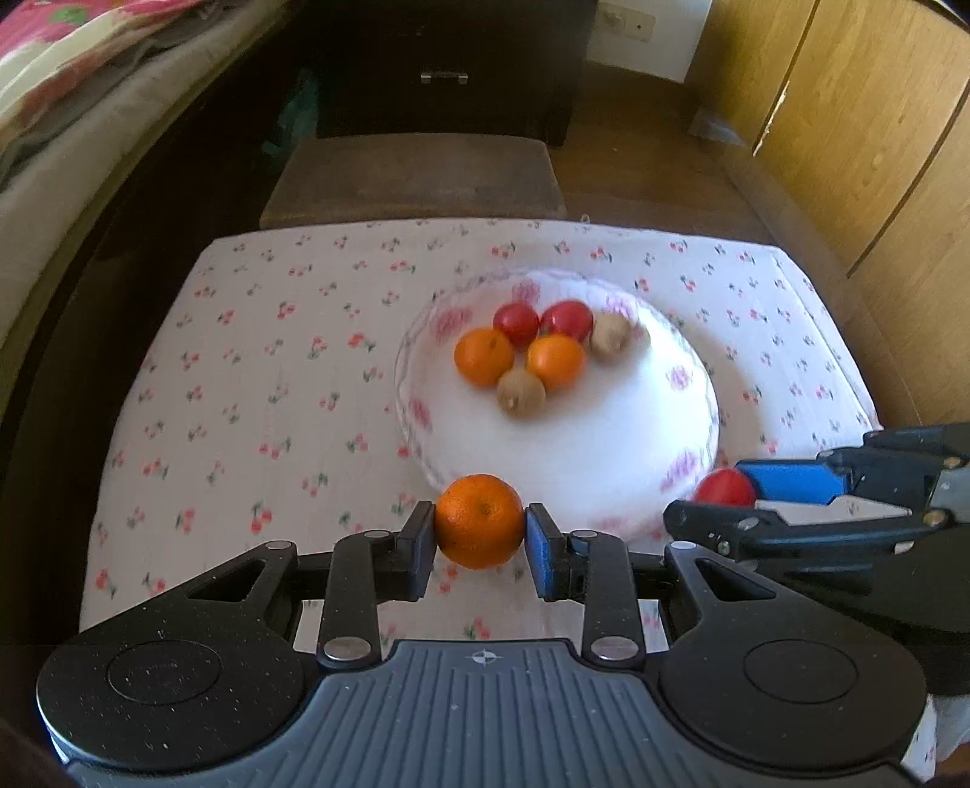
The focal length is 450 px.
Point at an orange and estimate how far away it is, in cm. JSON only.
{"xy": [479, 518], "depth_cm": 14.2}
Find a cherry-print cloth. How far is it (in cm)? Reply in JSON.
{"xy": [257, 428], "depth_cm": 24.4}
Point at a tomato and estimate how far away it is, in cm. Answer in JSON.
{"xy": [570, 318], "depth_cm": 26.9}
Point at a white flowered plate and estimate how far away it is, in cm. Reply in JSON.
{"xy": [621, 444], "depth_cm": 25.6}
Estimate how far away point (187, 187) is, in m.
0.35
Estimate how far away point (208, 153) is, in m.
0.38
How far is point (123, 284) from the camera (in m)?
0.26
